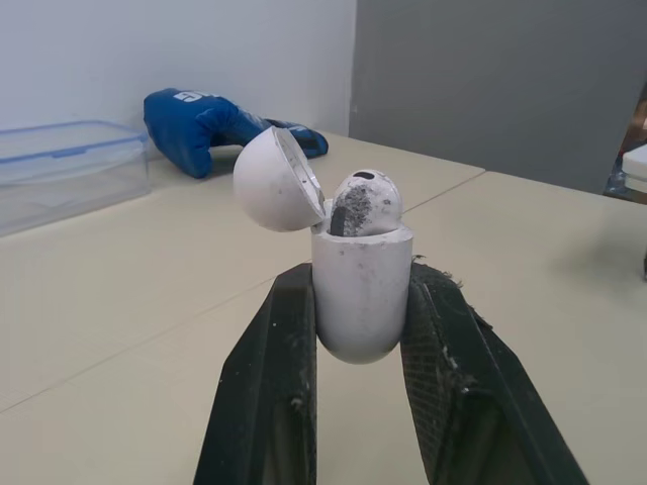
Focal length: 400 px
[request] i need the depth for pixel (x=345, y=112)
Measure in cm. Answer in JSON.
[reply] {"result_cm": 91.6}
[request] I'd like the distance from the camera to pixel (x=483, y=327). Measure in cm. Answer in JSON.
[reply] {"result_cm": 6.8}
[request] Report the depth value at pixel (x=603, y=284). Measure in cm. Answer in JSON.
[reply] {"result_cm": 33.6}
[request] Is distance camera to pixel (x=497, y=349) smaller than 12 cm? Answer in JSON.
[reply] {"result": true}
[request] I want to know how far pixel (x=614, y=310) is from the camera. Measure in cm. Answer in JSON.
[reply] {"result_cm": 30.3}
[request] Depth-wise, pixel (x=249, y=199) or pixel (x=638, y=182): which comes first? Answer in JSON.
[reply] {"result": "pixel (x=249, y=199)"}
